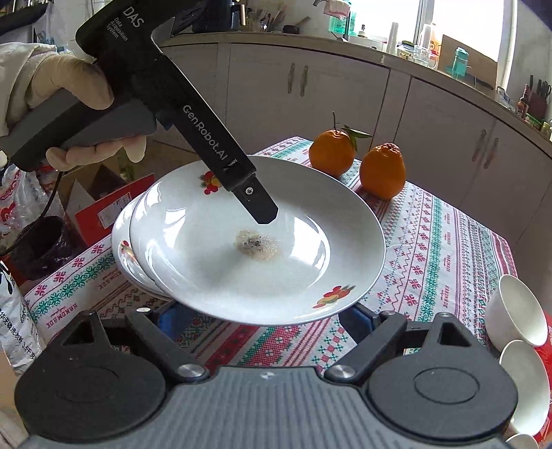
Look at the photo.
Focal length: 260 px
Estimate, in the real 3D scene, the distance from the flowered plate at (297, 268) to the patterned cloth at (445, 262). 0.273m
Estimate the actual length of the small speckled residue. 0.030m
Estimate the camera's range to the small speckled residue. 0.177m
